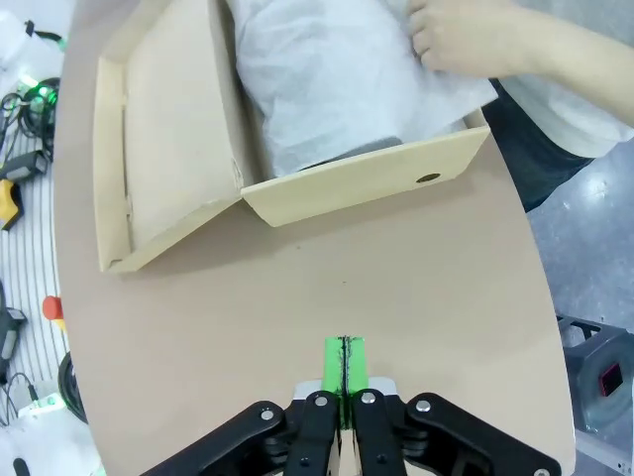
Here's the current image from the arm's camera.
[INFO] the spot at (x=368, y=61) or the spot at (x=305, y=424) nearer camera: spot at (x=305, y=424)
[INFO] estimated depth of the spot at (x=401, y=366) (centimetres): 34.9
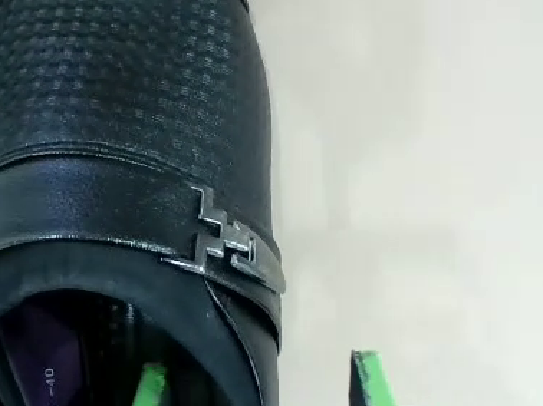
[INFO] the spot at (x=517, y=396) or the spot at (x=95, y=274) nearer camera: spot at (x=95, y=274)
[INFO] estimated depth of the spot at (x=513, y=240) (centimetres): 20.5
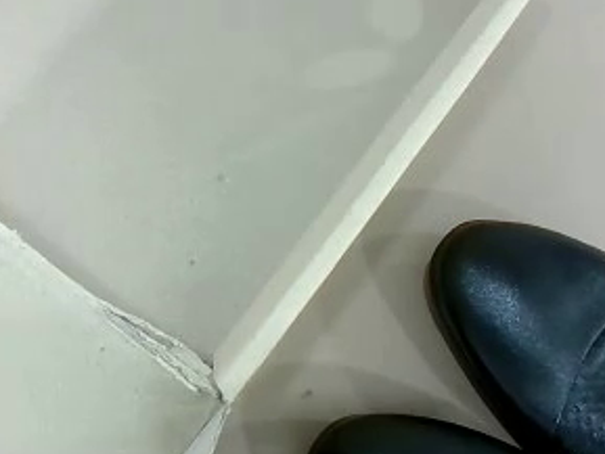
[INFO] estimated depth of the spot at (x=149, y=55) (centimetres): 29.2
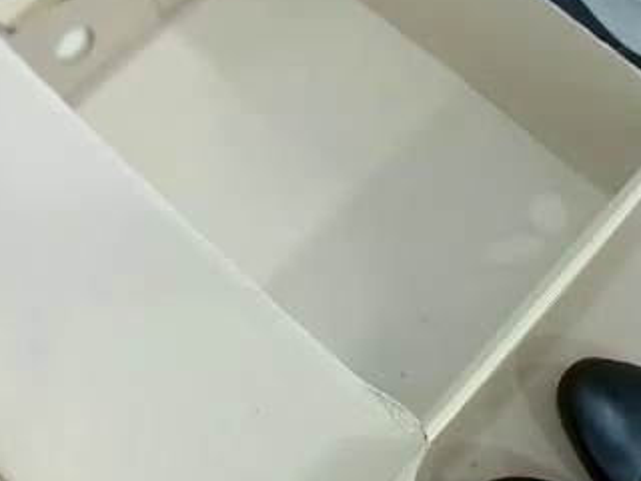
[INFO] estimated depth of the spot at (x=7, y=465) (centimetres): 38.7
